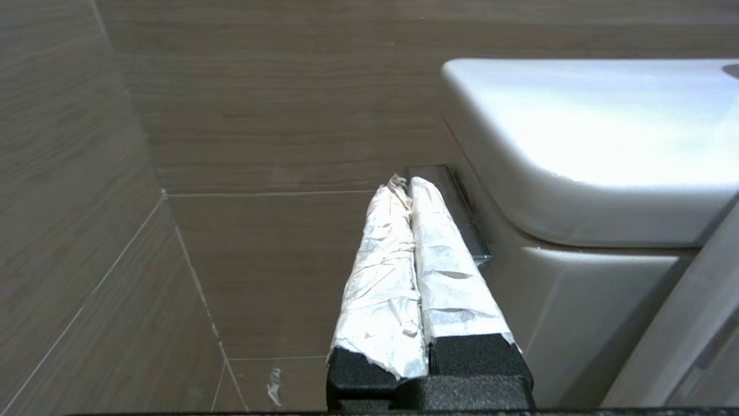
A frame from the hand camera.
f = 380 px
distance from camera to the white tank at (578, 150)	0.15 metres.
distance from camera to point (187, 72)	0.35 metres.
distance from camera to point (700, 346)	0.12 metres.
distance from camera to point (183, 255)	0.47 metres.
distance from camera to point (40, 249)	0.26 metres.
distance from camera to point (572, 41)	0.36 metres.
